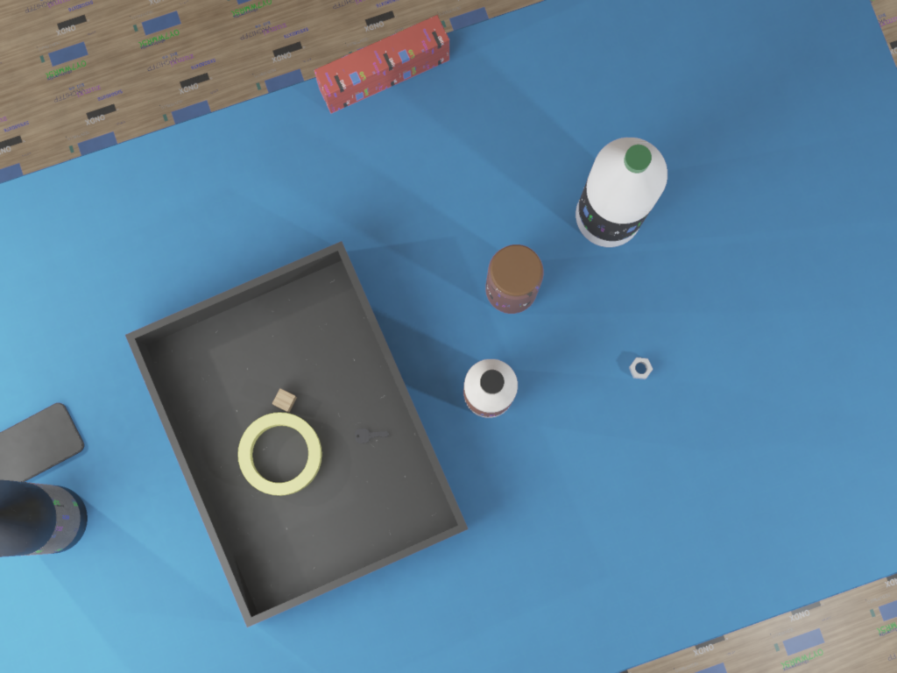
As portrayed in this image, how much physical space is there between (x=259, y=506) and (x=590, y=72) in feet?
2.393

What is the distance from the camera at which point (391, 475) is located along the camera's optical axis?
6.365 ft

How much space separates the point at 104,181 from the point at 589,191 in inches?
25.97

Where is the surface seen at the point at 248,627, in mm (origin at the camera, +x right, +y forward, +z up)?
(-258, 1918, -375)

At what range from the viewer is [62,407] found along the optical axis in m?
1.946

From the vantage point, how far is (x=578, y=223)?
1.976m

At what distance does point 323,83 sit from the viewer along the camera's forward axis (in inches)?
75.62

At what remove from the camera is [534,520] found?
193.6 centimetres

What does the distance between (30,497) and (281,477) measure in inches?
13.86

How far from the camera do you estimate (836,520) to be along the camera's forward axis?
193.6 cm

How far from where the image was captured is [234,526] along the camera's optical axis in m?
1.932

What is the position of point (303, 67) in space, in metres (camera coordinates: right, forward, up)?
(-0.281, 2.888, 0.521)

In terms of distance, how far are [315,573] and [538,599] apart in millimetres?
289

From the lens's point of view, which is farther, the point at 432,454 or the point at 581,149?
the point at 581,149

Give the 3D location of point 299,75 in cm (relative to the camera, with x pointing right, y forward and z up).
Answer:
(-29.0, 288.6, 50.5)

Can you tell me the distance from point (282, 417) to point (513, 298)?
34.3 centimetres

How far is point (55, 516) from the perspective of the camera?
1.778 meters

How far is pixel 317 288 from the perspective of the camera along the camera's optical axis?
1971 millimetres

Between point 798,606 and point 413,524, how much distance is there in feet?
1.670
